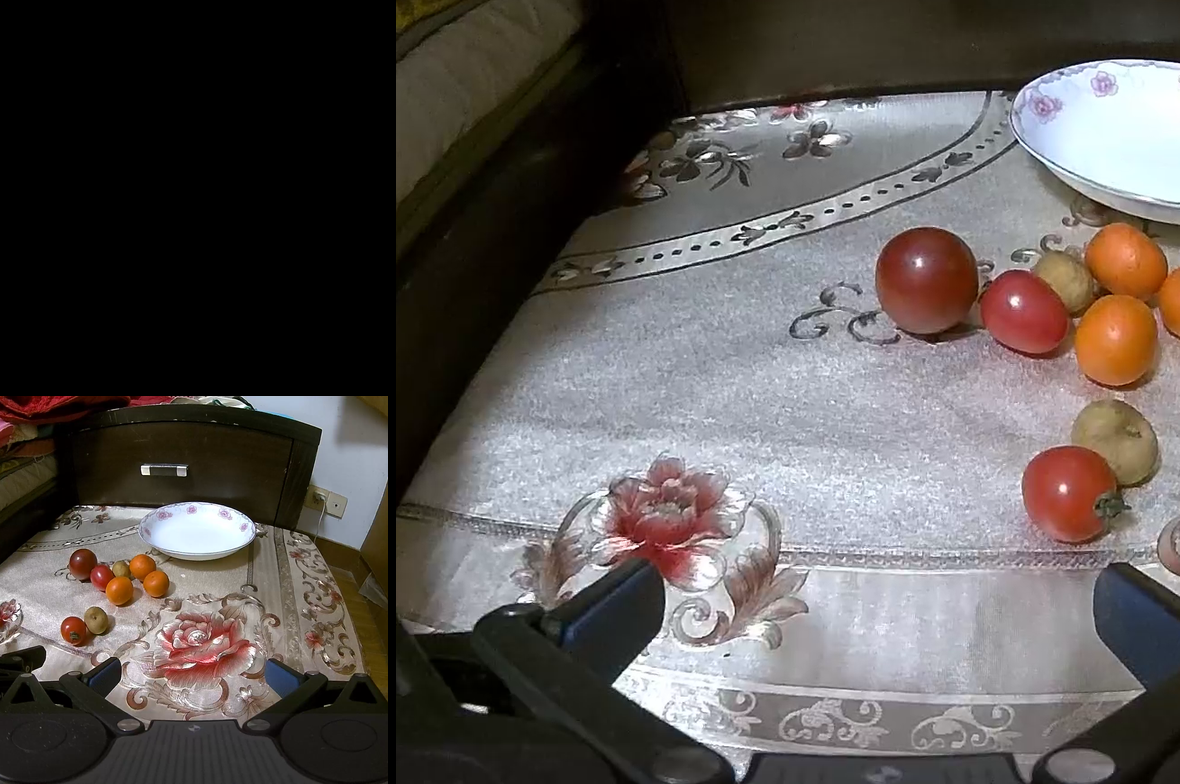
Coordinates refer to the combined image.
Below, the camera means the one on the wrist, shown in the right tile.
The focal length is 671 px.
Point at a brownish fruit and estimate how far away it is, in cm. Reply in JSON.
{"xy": [1063, 279], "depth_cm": 25.4}
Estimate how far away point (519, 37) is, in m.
0.32
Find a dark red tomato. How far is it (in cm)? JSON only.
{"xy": [928, 279], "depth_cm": 24.4}
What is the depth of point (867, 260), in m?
0.31
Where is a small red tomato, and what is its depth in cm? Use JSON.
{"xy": [1023, 310], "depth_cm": 24.3}
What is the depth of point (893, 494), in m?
0.22
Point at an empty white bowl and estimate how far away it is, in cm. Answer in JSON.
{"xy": [1173, 142], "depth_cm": 34.3}
